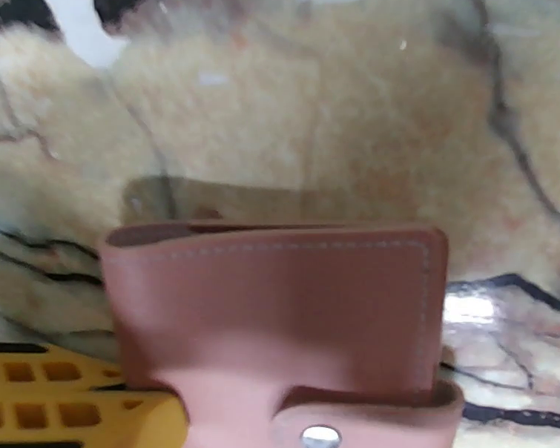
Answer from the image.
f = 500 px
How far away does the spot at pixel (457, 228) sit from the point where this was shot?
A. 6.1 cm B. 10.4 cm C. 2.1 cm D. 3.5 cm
B. 10.4 cm
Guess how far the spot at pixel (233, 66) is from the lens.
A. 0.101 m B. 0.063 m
A. 0.101 m
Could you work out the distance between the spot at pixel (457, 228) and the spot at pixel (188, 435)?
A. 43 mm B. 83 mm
B. 83 mm
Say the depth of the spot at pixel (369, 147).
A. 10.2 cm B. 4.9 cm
A. 10.2 cm
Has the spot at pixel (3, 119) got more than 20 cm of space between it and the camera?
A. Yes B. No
B. No
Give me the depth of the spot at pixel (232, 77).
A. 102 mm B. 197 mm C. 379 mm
A. 102 mm
